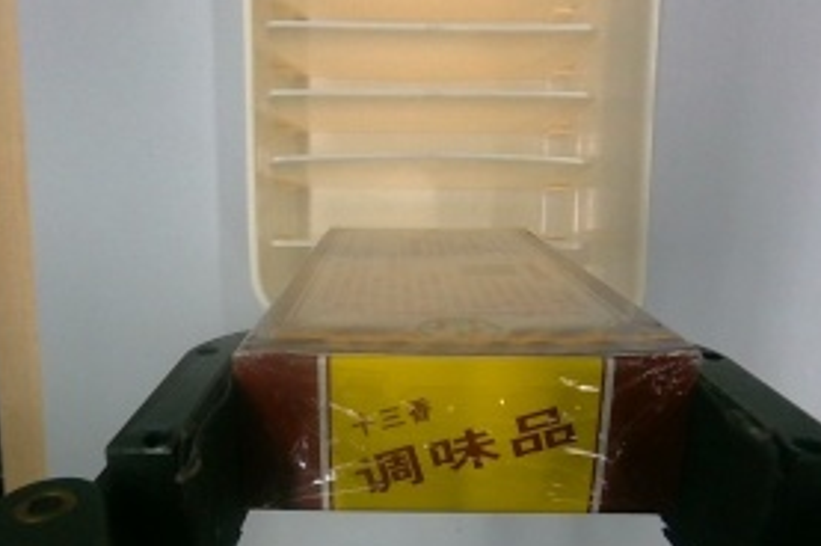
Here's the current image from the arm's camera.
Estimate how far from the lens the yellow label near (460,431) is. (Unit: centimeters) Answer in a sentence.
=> From the lens, the yellow label near (460,431) is about 8.3 cm away.
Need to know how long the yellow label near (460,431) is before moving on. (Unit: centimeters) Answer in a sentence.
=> Measured along its longest side, the yellow label near (460,431) is about 3.5 cm.
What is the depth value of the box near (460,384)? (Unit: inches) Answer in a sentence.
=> Looking through the camera, the box near (460,384) is about 3.2 in away.
